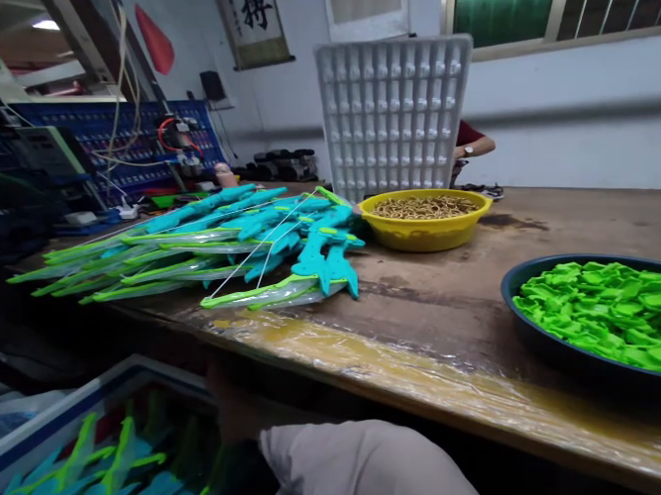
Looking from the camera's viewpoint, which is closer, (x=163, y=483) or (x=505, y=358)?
(x=505, y=358)

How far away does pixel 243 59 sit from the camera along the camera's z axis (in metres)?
2.435

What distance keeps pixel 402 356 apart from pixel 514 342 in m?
0.163

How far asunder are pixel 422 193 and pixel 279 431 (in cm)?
81.3

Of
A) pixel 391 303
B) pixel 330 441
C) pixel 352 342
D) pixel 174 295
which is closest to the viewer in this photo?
pixel 330 441

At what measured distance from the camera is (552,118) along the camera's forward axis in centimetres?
176.9

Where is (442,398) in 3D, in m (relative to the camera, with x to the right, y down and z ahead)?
(0.132, 0.238, 0.329)

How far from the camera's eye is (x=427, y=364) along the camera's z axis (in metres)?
0.385

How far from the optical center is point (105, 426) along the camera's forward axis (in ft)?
2.691

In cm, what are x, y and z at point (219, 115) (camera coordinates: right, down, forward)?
(-93.0, -148.7, 293.5)

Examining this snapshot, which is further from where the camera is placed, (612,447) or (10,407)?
(10,407)

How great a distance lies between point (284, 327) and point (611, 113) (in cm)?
232.7

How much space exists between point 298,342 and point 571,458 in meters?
0.367

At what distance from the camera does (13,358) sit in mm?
1250

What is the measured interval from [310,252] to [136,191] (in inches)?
53.97

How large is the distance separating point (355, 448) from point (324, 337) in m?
0.192

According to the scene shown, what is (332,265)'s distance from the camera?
62.0cm

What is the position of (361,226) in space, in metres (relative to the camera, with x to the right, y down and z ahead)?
(0.082, -0.068, 0.792)

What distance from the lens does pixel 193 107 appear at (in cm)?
175.3

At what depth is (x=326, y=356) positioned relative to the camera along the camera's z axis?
1.394 ft

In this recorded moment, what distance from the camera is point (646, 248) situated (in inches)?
24.21

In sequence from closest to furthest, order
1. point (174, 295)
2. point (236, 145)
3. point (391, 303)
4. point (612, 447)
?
point (612, 447) < point (391, 303) < point (174, 295) < point (236, 145)

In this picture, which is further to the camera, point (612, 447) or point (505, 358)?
point (505, 358)
